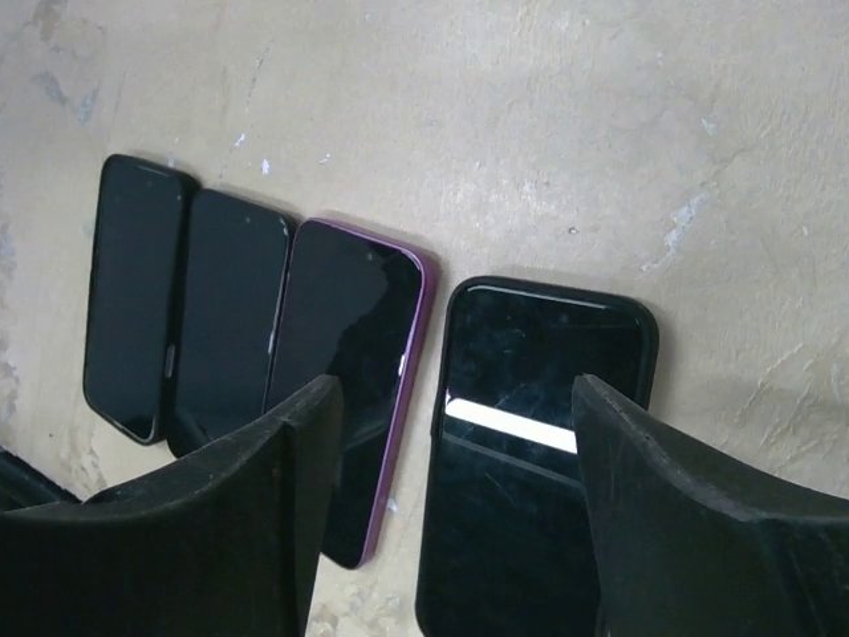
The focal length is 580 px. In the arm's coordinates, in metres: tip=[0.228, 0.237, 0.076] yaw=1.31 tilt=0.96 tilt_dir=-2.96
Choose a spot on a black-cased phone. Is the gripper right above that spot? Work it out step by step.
Black-cased phone: pixel (540, 398)
Going straight down, the gripper lands at: (544, 362)
Offset right in the picture ≈ -0.002 m
Offset up in the picture ≈ -0.013 m
Picture right, in the arm's axes = (cos(yaw), sin(yaw)) = (cos(1.31), sin(1.31)) = (0.258, 0.966)
Picture up, in the arm's axes = (-sin(yaw), cos(yaw)) = (-0.966, 0.258)
Move = offset right * picture right + offset up * picture up = -0.002 * (0.258, 0.966) + (-0.013) * (-0.966, 0.258) = (0.012, -0.005) m
Target = tip + move = (0.228, 0.237) + (0.012, -0.005) = (0.240, 0.232) m
Distance to move = sqrt(0.012^2 + (-0.005)^2) = 0.013 m
Lined up (within 0.02 m)? 0.013 < 0.02, so yes
